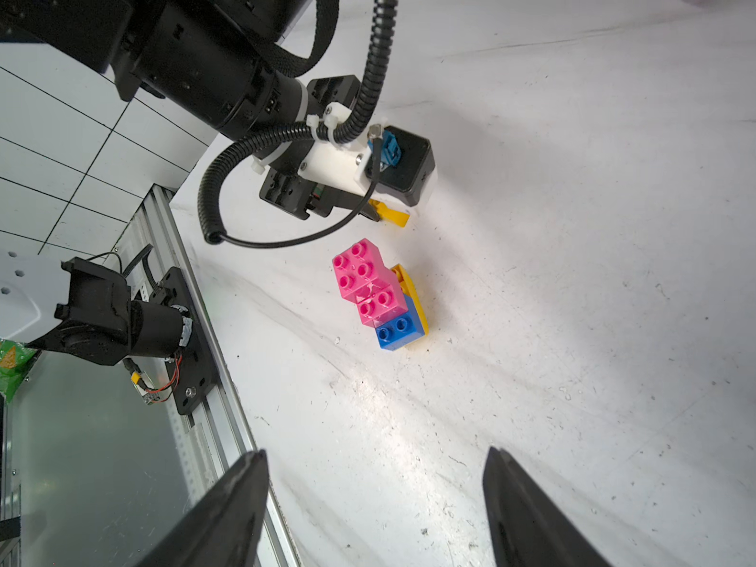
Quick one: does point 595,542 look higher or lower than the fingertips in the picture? lower
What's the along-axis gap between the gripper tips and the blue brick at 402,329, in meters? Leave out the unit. 0.14
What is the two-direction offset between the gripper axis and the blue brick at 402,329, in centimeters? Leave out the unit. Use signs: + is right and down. [2, 5]
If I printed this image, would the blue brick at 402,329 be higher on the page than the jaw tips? yes
